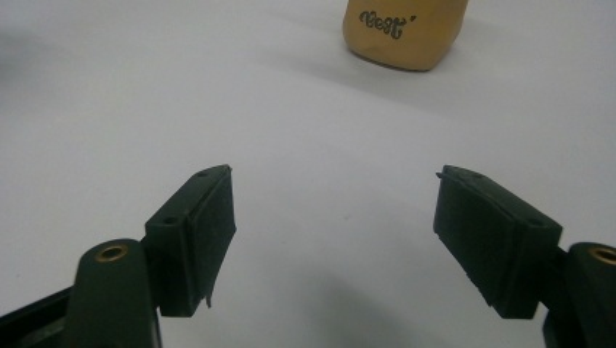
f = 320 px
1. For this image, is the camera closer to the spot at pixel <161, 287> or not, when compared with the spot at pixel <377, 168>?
Yes
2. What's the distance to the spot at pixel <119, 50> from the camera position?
Roughly 0.280m.
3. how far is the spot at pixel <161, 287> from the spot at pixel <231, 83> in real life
0.192m
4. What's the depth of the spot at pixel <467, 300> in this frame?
It's 0.129m away.
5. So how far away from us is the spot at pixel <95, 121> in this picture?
Looks like 0.220m.
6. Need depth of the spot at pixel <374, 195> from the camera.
I'd estimate 0.164m.
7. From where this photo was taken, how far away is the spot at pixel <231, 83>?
Somewhere near 0.236m.
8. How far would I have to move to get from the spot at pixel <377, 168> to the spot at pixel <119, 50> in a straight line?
The distance is about 0.255m.
